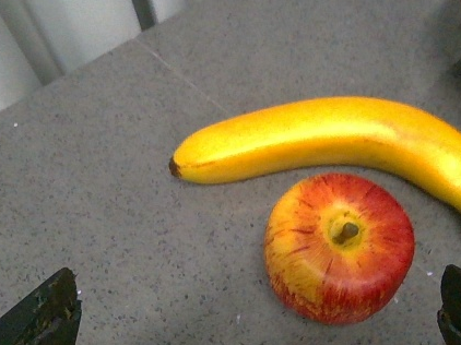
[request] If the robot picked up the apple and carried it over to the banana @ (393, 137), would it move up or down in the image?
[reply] up
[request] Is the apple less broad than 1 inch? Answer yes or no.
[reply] no
